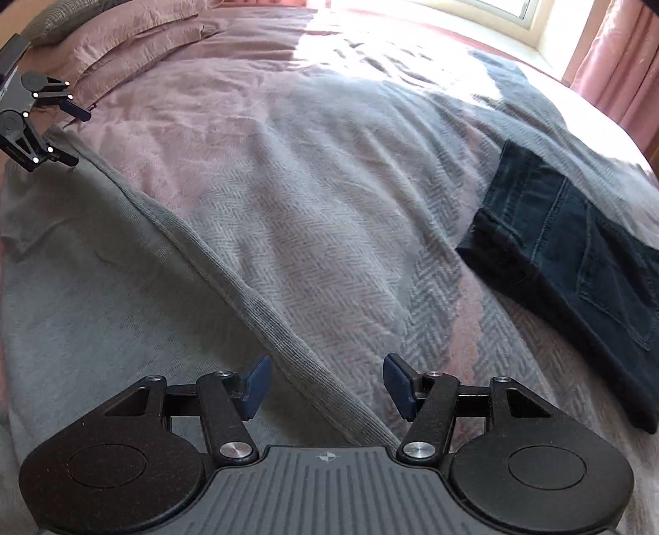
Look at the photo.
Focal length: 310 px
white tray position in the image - not in this picture
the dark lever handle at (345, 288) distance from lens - dark lever handle not visible
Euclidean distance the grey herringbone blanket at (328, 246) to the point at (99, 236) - 0.18 m
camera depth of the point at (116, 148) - 0.26 m
